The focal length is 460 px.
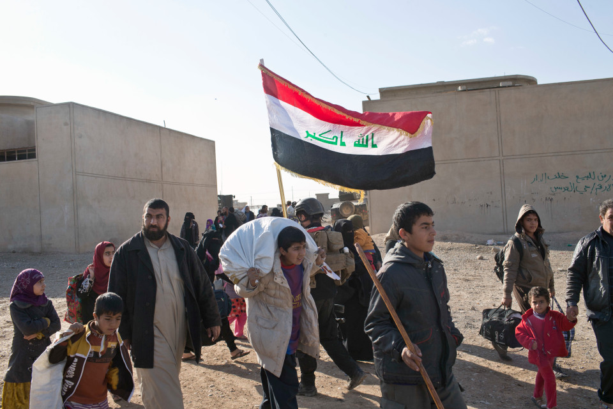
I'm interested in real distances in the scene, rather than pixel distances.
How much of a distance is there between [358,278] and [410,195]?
13.0 meters

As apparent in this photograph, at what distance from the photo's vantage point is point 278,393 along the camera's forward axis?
129 inches

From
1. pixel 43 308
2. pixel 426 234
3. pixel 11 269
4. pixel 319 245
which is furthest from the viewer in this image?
pixel 11 269

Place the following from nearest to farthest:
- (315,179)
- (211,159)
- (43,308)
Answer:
(43,308)
(315,179)
(211,159)

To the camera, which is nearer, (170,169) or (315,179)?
(315,179)

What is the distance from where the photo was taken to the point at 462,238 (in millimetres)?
16094

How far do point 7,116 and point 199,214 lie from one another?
1009 cm

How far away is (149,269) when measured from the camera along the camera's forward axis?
3434 millimetres

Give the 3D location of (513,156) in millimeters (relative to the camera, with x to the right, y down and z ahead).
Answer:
(7665, -1783, 17125)

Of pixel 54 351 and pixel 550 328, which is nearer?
pixel 54 351

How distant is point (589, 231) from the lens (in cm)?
1616

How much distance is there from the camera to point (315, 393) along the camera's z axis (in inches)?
175

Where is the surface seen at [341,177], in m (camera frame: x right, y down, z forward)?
(0.44, -0.33, 5.80)

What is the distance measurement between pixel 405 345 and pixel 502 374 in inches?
120

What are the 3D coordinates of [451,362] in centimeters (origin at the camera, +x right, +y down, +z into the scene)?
(82, 89, 262)

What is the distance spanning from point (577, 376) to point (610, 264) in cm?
164

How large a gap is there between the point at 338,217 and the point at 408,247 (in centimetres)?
1582

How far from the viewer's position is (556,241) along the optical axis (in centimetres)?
1554

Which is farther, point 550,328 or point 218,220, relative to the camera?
point 218,220

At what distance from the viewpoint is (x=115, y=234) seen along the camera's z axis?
19.5 metres

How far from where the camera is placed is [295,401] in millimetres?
3332

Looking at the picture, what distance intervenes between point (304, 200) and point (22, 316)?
2782 mm

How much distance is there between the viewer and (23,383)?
3803mm
